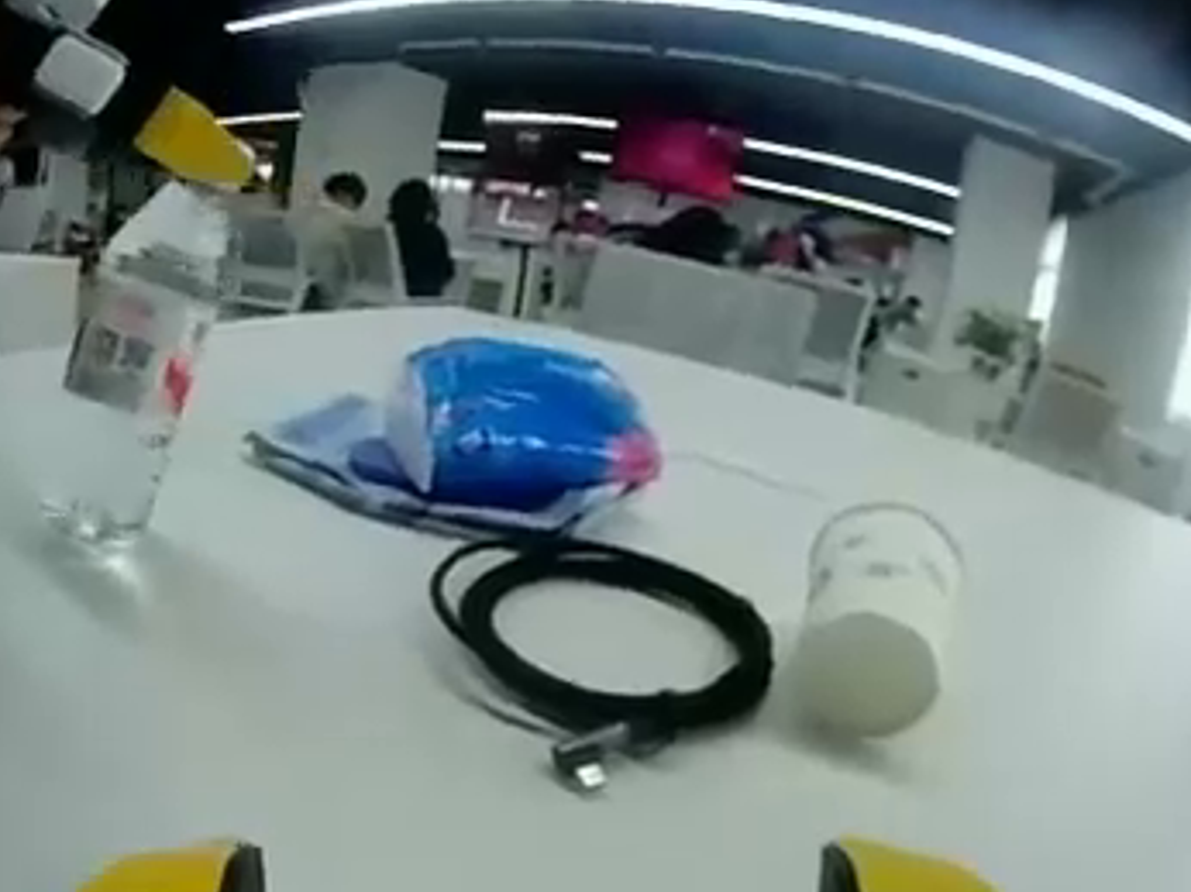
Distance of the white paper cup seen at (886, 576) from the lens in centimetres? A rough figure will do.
24 cm
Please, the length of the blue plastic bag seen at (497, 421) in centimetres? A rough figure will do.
15 cm
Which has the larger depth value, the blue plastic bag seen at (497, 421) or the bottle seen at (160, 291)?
The blue plastic bag
